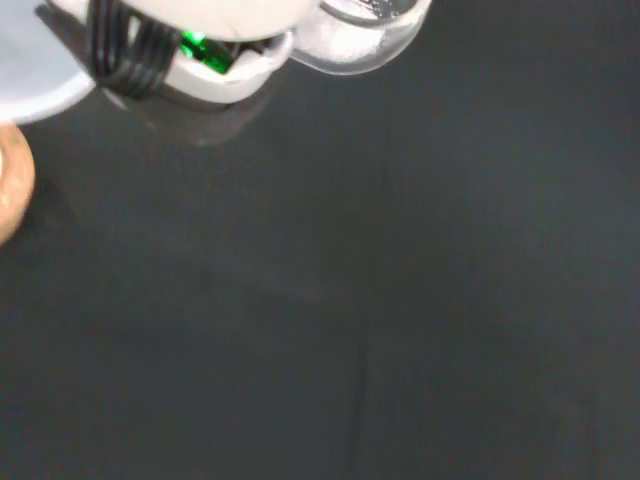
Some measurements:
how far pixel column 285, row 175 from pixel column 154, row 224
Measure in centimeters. approx. 10.1 cm
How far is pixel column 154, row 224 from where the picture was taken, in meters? approx. 0.350 m
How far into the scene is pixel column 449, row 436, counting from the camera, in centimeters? approx. 41.0 cm
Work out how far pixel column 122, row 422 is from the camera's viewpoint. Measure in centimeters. approx. 30.5 cm
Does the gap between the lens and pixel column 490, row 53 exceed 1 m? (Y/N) N
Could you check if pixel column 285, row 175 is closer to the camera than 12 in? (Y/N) N
